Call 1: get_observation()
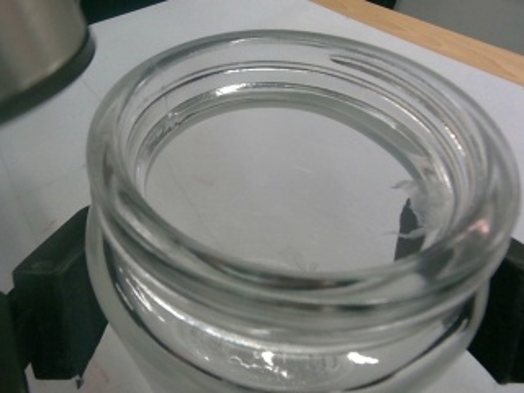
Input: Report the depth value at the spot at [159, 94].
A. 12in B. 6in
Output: B
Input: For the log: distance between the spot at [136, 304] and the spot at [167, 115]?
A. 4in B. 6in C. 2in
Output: A
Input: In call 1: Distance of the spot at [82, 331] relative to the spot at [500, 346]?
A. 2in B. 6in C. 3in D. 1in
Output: C
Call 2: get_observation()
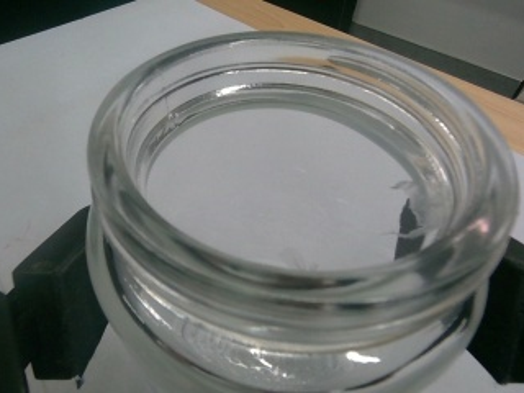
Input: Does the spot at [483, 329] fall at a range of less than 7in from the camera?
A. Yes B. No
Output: A
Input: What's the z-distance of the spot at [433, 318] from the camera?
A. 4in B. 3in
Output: B
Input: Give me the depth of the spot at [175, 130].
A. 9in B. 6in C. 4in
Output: B
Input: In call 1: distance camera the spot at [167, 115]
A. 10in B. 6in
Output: B
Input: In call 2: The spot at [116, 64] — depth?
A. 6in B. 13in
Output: B
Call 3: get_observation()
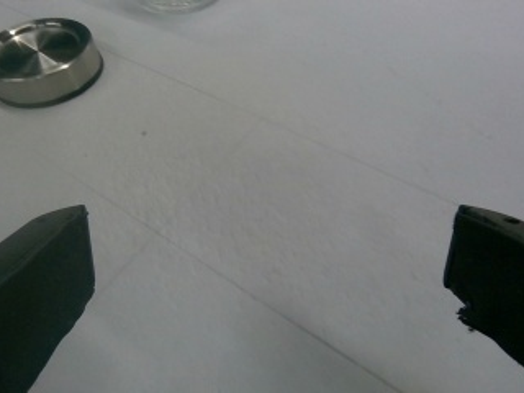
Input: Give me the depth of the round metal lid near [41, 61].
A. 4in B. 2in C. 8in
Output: C
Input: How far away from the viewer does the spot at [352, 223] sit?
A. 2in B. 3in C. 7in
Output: C
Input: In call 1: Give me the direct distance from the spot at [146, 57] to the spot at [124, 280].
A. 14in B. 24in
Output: A
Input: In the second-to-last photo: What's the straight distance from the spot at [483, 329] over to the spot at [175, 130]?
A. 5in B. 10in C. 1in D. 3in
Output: A
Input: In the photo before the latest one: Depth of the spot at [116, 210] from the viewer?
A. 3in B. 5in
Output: A
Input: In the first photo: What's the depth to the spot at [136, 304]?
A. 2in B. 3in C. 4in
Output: B
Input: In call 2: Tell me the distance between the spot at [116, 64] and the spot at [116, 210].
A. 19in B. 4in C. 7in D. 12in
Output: D
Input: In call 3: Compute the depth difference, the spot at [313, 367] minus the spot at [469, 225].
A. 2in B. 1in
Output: A
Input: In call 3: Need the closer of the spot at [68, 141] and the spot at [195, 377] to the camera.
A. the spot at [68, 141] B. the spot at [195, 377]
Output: B
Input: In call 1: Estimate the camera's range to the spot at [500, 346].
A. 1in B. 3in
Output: B
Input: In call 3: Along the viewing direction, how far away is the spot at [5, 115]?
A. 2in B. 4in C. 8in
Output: C
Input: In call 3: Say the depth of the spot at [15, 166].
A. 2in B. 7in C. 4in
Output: B
